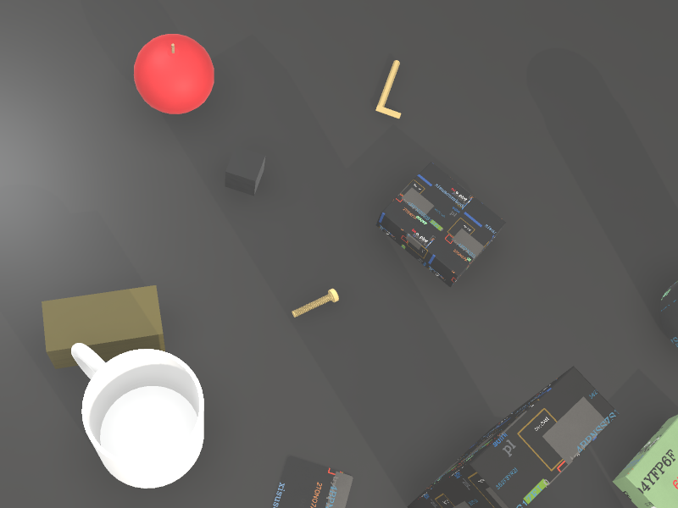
distance from camera to the hex key at column 386, row 92? (in metres) No need to be exact. Just the number.
0.84
How far does the camera sit from the box at column 524, row 449? (in metres) No need to be exact. Just the number.
0.53
How much distance separates the camera from the spot at column 361, row 443? (in metres) No need to be exact. Just the number.
0.71
distance camera the mug at column 142, row 414
(in metres) No need to be exact. Just the number.
0.69
